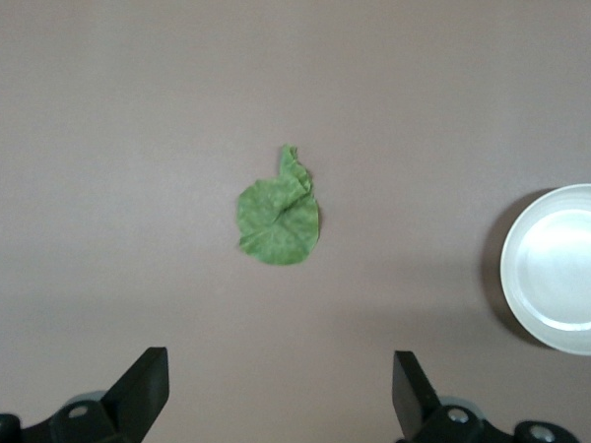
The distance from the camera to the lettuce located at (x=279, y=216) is 47 centimeters.
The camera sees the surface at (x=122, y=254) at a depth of 49 centimeters.
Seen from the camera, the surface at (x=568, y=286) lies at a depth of 44 centimeters.
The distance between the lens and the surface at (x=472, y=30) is 47 centimeters.
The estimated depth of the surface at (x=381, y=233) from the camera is 47 centimeters.
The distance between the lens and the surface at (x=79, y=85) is 50 centimeters.
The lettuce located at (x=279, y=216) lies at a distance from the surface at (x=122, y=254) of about 21 centimeters.
